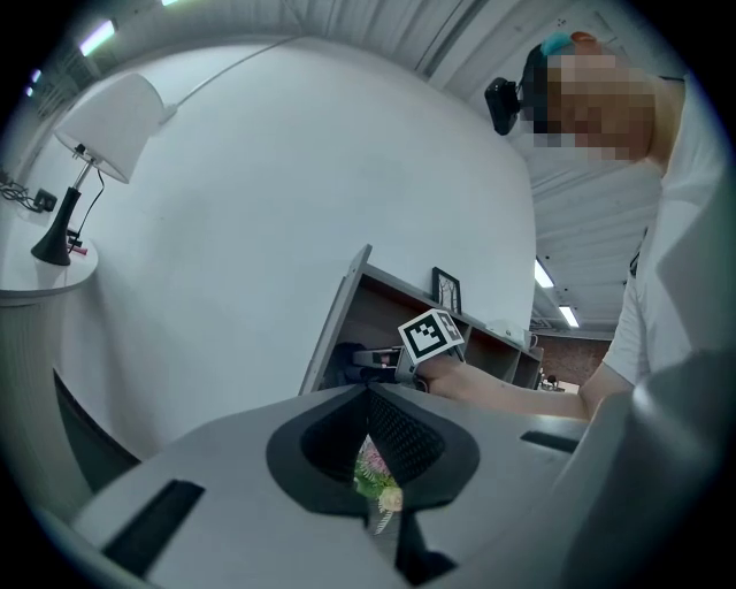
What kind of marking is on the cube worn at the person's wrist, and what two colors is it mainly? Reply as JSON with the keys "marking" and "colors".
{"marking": "square fiducial marker pattern", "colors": ["black", "white"]}
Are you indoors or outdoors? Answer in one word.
Indoors
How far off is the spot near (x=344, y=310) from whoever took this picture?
30.7 centimeters
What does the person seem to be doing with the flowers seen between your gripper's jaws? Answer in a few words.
Handling or arranging flowers
